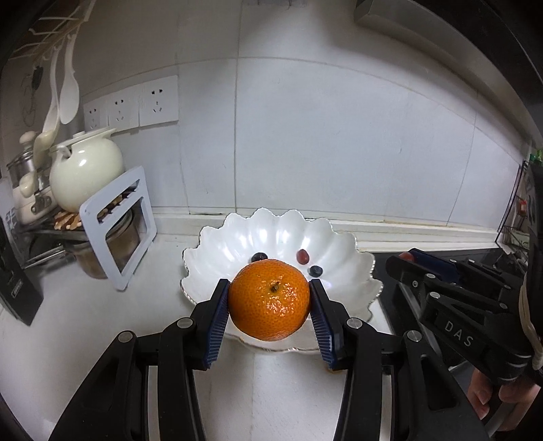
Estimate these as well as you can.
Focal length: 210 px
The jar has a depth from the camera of 29.4 centimeters.
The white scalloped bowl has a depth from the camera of 32.6 centimeters.
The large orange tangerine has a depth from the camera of 9.4 centimeters.
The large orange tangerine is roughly 4.2 centimeters across.
